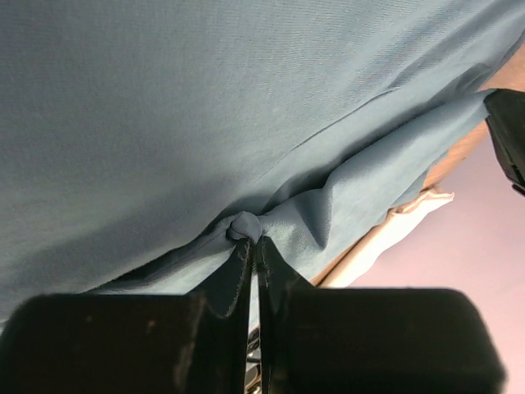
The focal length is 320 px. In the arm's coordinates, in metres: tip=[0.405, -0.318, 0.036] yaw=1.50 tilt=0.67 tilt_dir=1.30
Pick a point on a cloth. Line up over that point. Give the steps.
Cloth: pixel (243, 223)
Spot straight below the gripper: (236, 215)
Gap right in the picture ≈ -0.003 m
Gap up in the picture ≈ 0.011 m (as if seen from straight overhead; perspective puts the point's pixel below the landing spot)
Picture right, in the arm's axes = (cos(yaw), sin(yaw)) = (cos(1.50), sin(1.50)) = (0.071, 0.997)
Picture up, in the arm's axes = (-sin(yaw), cos(yaw)) = (-0.997, 0.071)
Move = gap right × picture right + gap up × picture up = -0.003 × (0.071, 0.997) + 0.011 × (-0.997, 0.071) = (-0.011, -0.002) m
New position = tip + move = (0.405, -0.318) + (-0.011, -0.002) = (0.394, -0.320) m
Distance to move = √((-0.011)² + (-0.002)²) = 0.011 m
Already lined up (within 0.02 m)? 0.011 < 0.02, so yes
